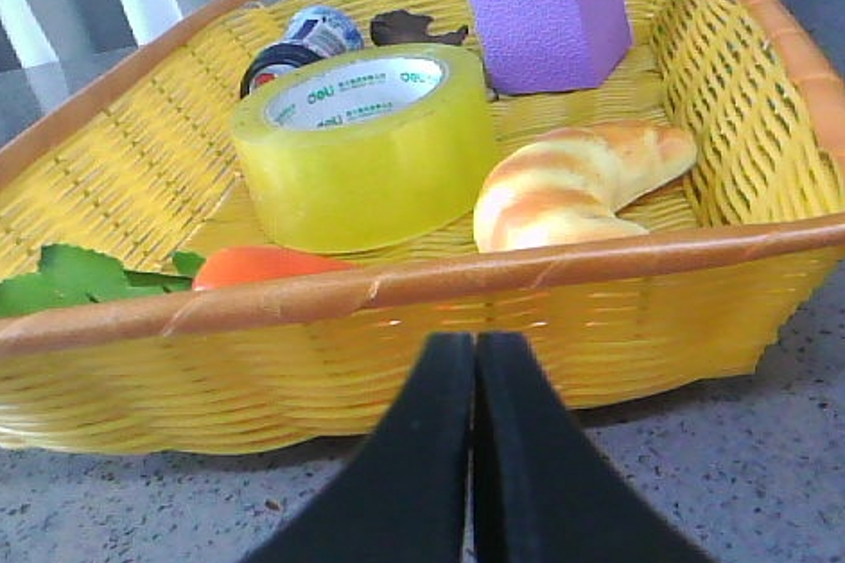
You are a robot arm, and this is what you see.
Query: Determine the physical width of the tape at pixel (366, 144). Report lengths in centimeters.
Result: 10.5 cm
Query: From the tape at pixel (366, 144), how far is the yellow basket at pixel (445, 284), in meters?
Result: 0.155 m
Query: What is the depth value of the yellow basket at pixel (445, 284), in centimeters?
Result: 19.2 cm
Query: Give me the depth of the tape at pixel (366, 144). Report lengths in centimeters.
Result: 33.8 cm
